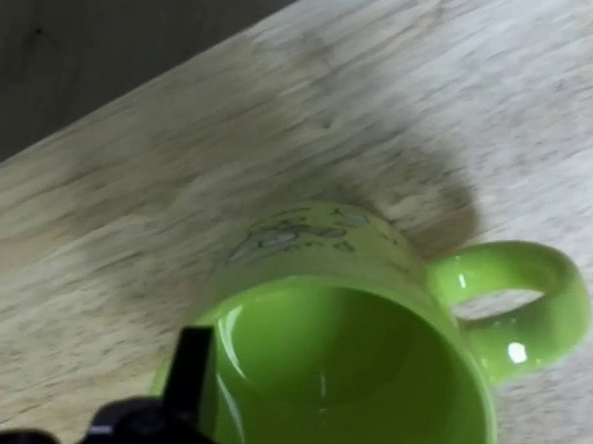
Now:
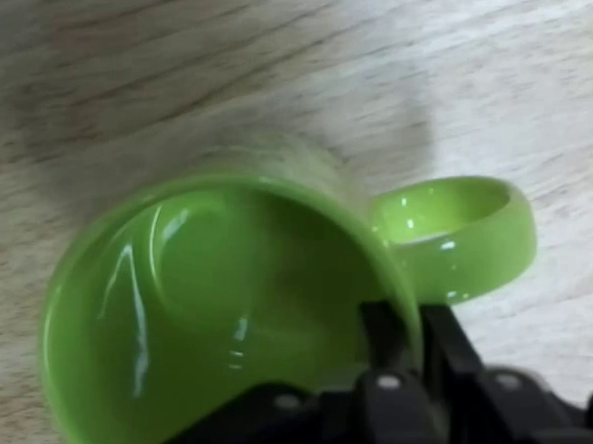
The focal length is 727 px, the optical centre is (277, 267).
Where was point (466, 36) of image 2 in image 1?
out of view
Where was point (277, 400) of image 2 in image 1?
on the gripper
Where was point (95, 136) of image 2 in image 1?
out of view
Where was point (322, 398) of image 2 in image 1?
on the gripper
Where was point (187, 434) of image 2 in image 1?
on the gripper
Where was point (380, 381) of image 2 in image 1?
on the gripper
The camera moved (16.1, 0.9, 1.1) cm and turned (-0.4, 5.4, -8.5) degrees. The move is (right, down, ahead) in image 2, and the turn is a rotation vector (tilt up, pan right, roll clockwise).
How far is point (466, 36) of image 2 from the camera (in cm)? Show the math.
Match in image 1: out of view, so can't triangulate
Depth ≈ 23.4 cm
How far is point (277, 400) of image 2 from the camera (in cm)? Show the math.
Match in image 1: it moves with the camera, so can't triangulate
Depth ≈ 12.0 cm
